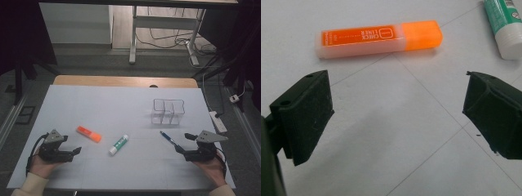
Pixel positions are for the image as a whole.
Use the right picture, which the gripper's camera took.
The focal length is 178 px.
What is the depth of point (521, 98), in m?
0.069
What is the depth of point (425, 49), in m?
0.178
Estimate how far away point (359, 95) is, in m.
0.148
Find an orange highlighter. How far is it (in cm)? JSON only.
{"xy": [379, 38], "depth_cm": 15.6}
